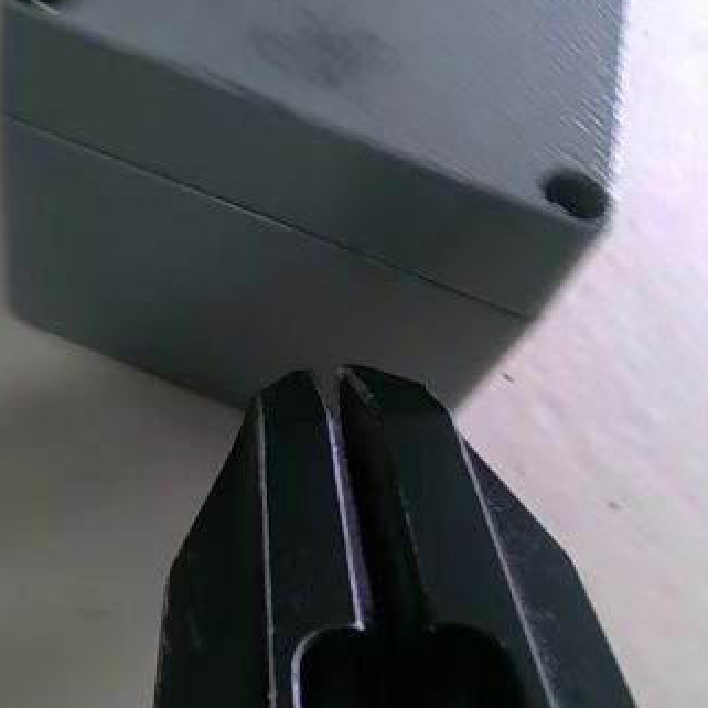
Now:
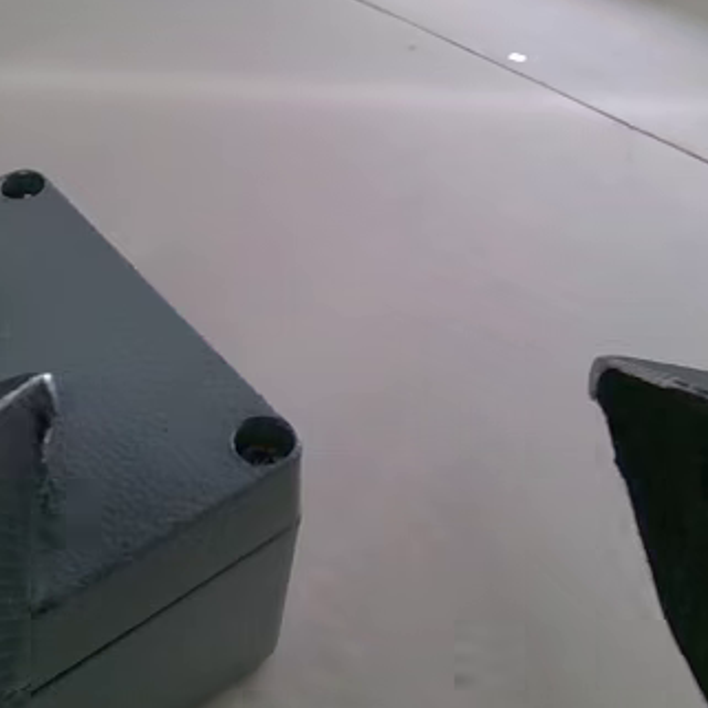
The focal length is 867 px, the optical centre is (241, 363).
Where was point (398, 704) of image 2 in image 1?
[698, 463]
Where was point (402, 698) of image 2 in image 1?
[702, 459]
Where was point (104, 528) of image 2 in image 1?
moved
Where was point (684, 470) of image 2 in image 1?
on the gripper
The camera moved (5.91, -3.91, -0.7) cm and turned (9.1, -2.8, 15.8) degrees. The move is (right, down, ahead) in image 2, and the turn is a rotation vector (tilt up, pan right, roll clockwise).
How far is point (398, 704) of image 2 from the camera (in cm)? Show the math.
Same point in image 1: (698, 463)
Lens distortion: small
Without the rotation = (698, 463) rotated by (-9.1, 2.8, -15.8) degrees = (793, 467)
Parallax in x = 793 - 398 = 395 px
Pixels from centre = 793 - 241 = 552 px
Depth = (focal length · move right - pixels from centre · move ahead) / parallax = (867 · 5.91 - 552 · (-0.7)) / 395 = (5123.97 - (-386.4)) / 395 = 5510.37 / 395 = 14.0 cm
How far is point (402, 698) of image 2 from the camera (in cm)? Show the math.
Same point in image 1: (702, 459)
Lens distortion: small
Without the rotation = (702, 459) rotated by (-9.1, 2.8, -15.8) degrees = (796, 462)
Parallax in x = 796 - 402 = 394 px
Pixels from centre = 796 - 241 = 555 px
Depth = (focal length · move right - pixels from centre · move ahead) / parallax = (867 · 5.91 - 555 · (-0.7)) / 394 = (5123.97 - (-388.5)) / 394 = 5512.47 / 394 = 14.0 cm
